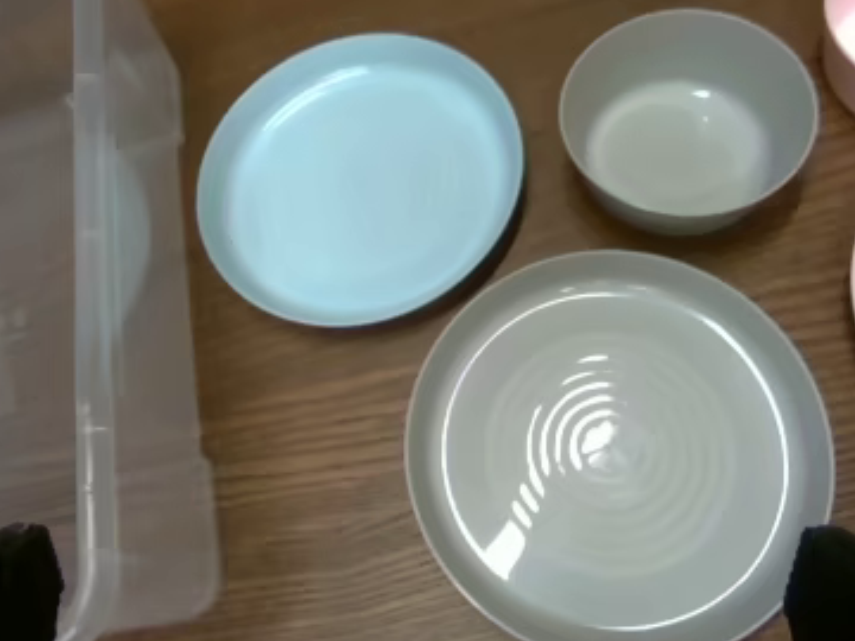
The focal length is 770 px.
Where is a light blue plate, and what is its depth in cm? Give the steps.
Pixel: (359, 174)
Opposite edges: (198, 221), (523, 140)
Size in the image = √((523 − 198)² + (221 − 140)²) = 335 px
Actual size ≈ 19.0 cm
Depth = focal length × actual size / size in the image = 770 × 19.0 / 335 = 43.7 cm
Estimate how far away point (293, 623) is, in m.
0.357
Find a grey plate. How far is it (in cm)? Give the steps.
Pixel: (618, 459)
Opposite edges: (520, 638), (714, 279)
Size in the image = √((714 − 520)² + (638 − 279)²) = 408 px
Actual size ≈ 18.9 cm
Depth = focal length × actual size / size in the image = 770 × 18.9 / 408 = 35.7 cm
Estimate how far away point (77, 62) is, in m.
0.339
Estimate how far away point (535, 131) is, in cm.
43.8
